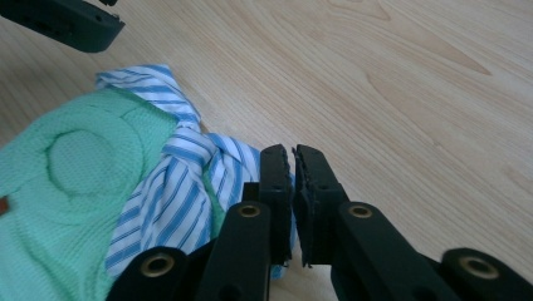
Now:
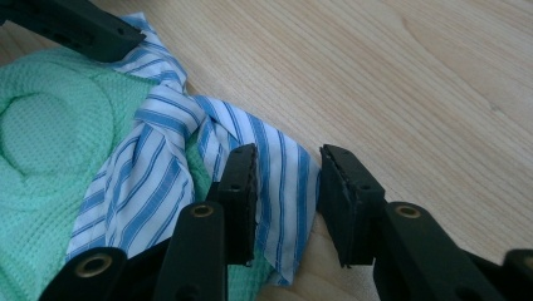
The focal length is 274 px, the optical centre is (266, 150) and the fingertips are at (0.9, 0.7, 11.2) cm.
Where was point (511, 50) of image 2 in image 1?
[447, 100]
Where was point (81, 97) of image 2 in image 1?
[115, 133]
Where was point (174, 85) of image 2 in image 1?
[194, 127]
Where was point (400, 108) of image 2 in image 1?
[365, 144]
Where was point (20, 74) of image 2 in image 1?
[66, 115]
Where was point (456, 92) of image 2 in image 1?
[408, 131]
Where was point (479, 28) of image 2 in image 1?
[424, 83]
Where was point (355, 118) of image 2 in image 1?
[330, 151]
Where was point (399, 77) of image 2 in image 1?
[364, 119]
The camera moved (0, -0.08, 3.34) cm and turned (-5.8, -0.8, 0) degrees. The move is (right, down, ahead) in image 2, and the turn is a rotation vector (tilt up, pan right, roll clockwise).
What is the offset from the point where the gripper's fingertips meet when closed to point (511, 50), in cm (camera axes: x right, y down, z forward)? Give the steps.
Match in image 1: (447, 100)
Lens distortion: small
Corrected for the turn = (447, 100) rotated by (5.8, 0.8, 0) degrees = (457, 70)
Disparity in x = 457 - 511 = -54 px
Pixels from centre = 457 - 266 = 191 px
Depth = (focal length · move right - pixels from centre · move ahead) / disparity = (274 · 0 - 191 · 3.34) / (-54) = (0 - 637.94) / (-54) = -637.94 / (-54) = 11.8 cm
Right of the camera = (x - centre x) · depth / focal length = (511 - 266) · 11.8 / 274 = 10.6 cm
Down from the camera = (y - centre y) · depth / focal length = (50 - 150) · 11.8 / 274 = -4.3 cm
From the fingertips = (right, down, depth) - fingertips = (10.6, -4.3, 11.8) - (0.9, 0.7, 11.2) = (9.7, -5.0, 0.6) cm
Between the fingers? no
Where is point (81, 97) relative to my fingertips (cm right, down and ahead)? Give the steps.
Match in image 1: (115, 133)
Lens distortion: small
Corrected for the turn = (115, 133) rotated by (5.8, 0.8, 0) degrees = (118, 105)
Disparity in x = 118 - 81 = 37 px
Pixels from centre = 118 - 266 = -148 px
Depth = (focal length · move right - pixels from centre · move ahead) / disparity = (274 · 0 - (-148) · 3.34) / 37 = (0 - (-494.32)) / 37 = 494.32 / 37 = 13.4 cm
Right of the camera = (x - centre x) · depth / focal length = (81 - 266) · 13.4 / 274 = -9.0 cm
Down from the camera = (y - centre y) · depth / focal length = (97 - 150) · 13.4 / 274 = -2.6 cm
From the fingertips = (right, down, depth) - fingertips = (-9.0, -2.6, 13.4) - (0.9, 0.7, 11.2) = (-9.9, -3.3, 2.2) cm
Between the fingers? no
